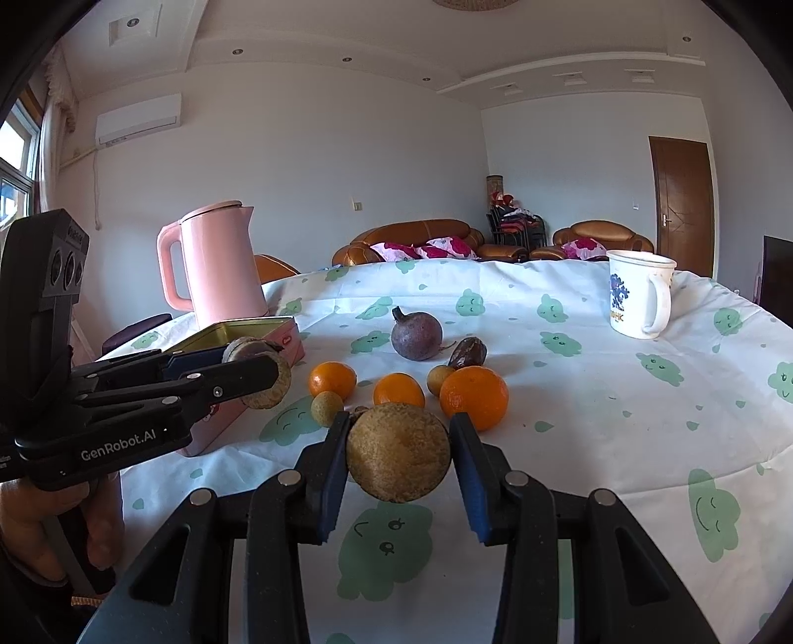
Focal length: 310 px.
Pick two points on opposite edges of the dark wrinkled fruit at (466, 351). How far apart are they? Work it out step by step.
Actual size ≈ 3.0 cm
Edge pixels: (452, 354), (486, 349)
Size in the image = √((486 - 452)² + (354 - 349)²) = 34 px
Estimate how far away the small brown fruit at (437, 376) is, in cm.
24.8
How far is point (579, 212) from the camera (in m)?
3.378
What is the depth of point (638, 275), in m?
0.260
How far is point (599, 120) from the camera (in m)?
2.573
